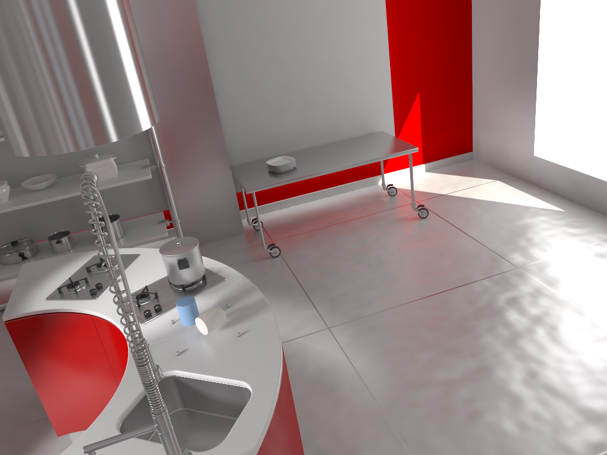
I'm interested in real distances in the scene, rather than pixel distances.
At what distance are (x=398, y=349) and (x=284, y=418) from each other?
60.0 inches

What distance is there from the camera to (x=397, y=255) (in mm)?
4301

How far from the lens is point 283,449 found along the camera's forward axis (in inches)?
71.7

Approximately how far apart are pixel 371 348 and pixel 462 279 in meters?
0.99

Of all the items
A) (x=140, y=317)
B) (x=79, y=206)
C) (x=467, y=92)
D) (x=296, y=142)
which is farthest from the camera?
(x=467, y=92)

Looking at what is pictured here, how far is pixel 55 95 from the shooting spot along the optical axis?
6.46 ft

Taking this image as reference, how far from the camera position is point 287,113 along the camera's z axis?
16.0 feet

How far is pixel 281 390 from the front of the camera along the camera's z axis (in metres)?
1.86

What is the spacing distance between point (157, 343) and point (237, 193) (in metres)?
3.29

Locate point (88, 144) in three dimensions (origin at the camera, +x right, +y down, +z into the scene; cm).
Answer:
(-85, -33, 207)

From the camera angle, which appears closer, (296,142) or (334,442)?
(334,442)

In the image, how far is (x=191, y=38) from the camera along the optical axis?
4323mm

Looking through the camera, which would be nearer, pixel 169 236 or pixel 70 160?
pixel 70 160

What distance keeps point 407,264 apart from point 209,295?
6.95 ft

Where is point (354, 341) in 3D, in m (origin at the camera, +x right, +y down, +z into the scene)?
(0.33, 0.73, 3.37)

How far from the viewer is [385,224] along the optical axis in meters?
4.85

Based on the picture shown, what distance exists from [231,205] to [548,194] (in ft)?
9.75

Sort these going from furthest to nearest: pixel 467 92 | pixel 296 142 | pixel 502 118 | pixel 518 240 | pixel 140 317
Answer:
pixel 467 92, pixel 502 118, pixel 296 142, pixel 518 240, pixel 140 317

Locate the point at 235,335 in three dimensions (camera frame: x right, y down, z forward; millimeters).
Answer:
(-274, 437, 2122)

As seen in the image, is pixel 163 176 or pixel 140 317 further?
pixel 163 176

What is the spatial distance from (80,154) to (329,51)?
2366mm

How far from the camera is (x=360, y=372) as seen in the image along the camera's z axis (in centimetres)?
310

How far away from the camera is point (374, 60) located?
494 centimetres
